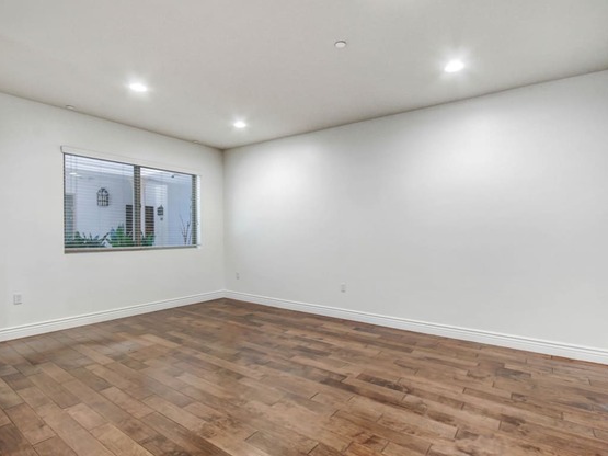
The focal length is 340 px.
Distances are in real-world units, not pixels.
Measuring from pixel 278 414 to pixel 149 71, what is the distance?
2999 millimetres

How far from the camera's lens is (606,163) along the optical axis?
119 inches

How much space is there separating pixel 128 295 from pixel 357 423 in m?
3.73

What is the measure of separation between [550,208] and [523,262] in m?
0.56

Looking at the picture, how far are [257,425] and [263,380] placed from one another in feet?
2.05

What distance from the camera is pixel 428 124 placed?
12.8 feet

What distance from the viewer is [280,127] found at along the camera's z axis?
4.71 metres

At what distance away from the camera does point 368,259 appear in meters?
4.36

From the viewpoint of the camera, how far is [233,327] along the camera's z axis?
4130 millimetres

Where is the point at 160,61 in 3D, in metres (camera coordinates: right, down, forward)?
(-1.22, -1.41, 2.85)

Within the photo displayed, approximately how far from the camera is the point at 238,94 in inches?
140

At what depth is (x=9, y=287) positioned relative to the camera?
3.49m

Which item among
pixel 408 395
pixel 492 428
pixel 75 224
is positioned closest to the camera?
pixel 492 428

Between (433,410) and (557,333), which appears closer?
(433,410)

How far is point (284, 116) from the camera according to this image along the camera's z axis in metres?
4.25

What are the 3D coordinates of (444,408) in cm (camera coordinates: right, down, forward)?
(92, 118, 225)

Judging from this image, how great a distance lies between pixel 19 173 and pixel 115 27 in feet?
7.49

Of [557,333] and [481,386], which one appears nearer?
[481,386]

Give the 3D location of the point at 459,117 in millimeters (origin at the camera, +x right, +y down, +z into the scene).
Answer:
(1677, -1190, 3721)

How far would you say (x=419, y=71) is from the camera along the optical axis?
3.08 meters

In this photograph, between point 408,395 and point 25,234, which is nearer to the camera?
point 408,395

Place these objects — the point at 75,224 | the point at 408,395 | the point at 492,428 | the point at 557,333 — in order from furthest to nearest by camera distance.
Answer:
the point at 75,224 > the point at 557,333 > the point at 408,395 > the point at 492,428

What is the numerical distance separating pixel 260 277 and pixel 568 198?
13.2 ft
